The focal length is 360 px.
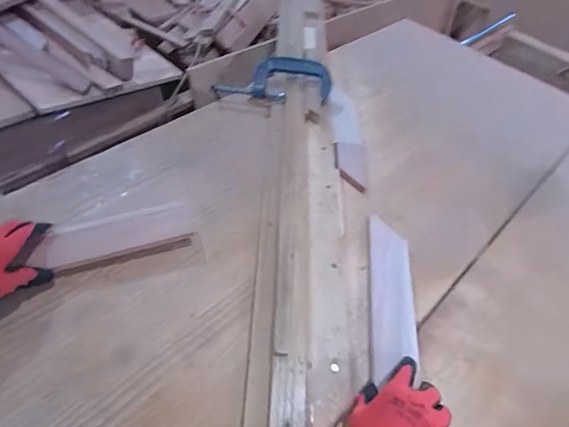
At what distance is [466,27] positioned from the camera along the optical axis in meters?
2.285

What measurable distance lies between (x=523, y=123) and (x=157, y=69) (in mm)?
1217

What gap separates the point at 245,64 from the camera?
1.173m

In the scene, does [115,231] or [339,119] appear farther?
[339,119]

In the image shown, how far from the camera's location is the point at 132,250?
1.790ft

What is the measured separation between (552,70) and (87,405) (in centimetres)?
179.6

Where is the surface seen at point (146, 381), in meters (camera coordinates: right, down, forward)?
(-0.174, 0.212, 0.457)

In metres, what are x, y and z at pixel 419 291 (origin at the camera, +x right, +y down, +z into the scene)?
(0.213, 0.122, 0.569)

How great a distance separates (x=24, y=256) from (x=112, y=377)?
0.683ft

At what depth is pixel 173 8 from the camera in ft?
4.652

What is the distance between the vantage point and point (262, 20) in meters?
1.435

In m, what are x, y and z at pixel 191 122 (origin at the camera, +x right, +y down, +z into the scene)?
(-0.201, -0.197, 0.782)

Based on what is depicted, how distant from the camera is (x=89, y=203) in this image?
0.617 meters

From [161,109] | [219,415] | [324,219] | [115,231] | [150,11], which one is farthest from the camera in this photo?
[150,11]

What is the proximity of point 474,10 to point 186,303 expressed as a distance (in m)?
2.530

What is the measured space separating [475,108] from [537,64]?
13.81 inches

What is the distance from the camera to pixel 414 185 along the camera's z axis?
27.77 inches

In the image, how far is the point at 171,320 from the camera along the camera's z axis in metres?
0.508

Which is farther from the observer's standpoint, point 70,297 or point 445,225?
point 445,225

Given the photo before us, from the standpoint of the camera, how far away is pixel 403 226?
648 millimetres

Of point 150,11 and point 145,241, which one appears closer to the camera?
point 145,241

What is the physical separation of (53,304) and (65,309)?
0.074ft

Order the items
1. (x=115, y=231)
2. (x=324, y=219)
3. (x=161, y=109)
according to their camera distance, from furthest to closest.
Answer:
(x=161, y=109) → (x=324, y=219) → (x=115, y=231)
